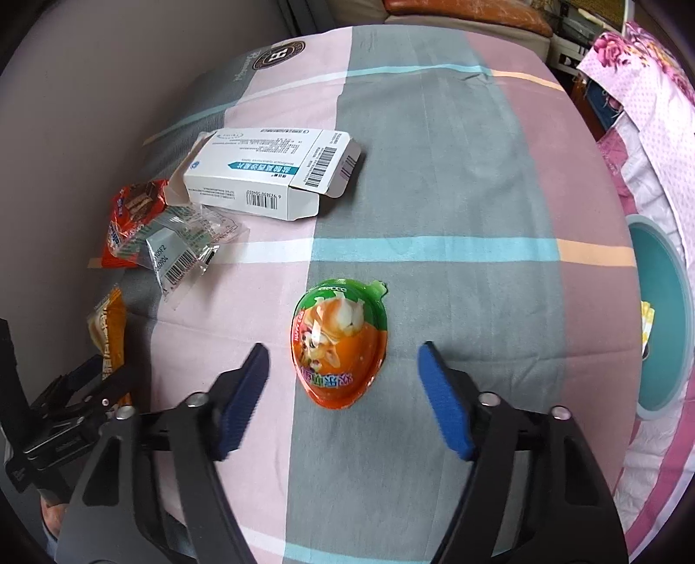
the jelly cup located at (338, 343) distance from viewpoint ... 12.1 cm.
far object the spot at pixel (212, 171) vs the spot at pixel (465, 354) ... The spot at pixel (212, 171).
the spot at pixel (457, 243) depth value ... 14.5 cm.
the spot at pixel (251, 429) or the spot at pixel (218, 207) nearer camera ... The spot at pixel (251, 429).
